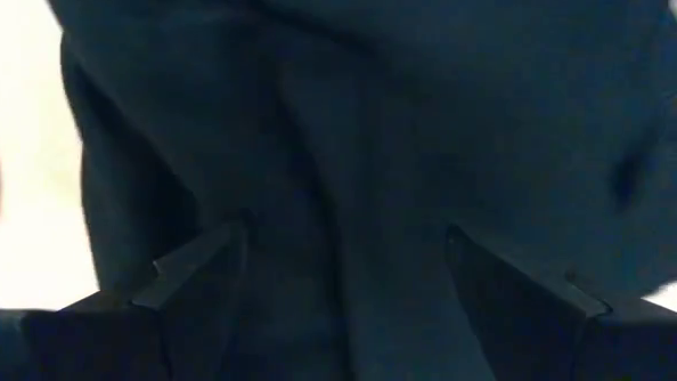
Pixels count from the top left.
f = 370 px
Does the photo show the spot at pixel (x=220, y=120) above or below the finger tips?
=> In the photo, the spot at pixel (x=220, y=120) is above the finger tips.
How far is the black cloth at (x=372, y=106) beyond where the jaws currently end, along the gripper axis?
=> About 0.040m along the axis.
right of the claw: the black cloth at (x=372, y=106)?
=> Yes
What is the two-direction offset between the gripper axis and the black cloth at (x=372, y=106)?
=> Move 0.011m right and 0.034m up.
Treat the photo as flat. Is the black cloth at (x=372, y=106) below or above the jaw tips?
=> In the photo, the black cloth at (x=372, y=106) is above the jaw tips.
